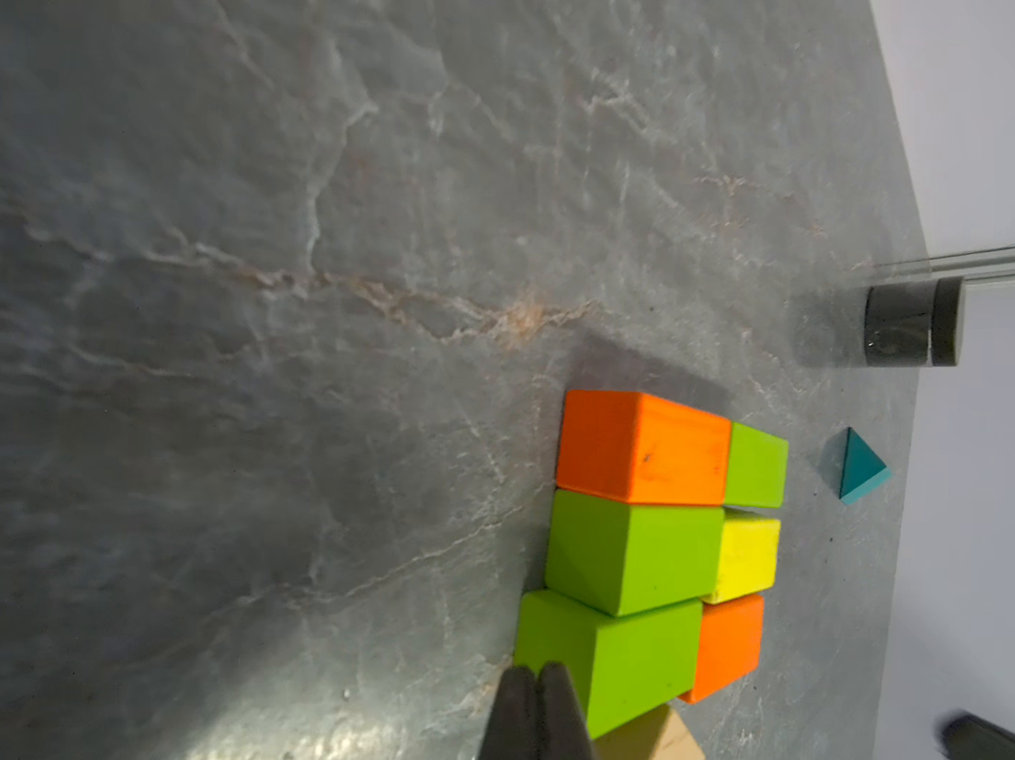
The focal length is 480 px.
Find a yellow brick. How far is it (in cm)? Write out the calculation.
Pixel: (750, 544)
Edges: (737, 597), (758, 515)
Size in the image = √((758 − 737)² + (597 − 515)²) = 85 px
True size ≈ 3.2 cm
Distance = focal length × true size ÷ size in the image = 480 × 3.2 ÷ 85 = 18.1 cm
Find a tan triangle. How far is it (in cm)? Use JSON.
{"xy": [650, 754], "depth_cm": 14.9}
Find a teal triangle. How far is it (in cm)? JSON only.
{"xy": [864, 470], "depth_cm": 38.5}
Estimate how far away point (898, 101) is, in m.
0.460
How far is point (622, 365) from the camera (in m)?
0.177
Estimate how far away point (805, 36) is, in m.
0.283
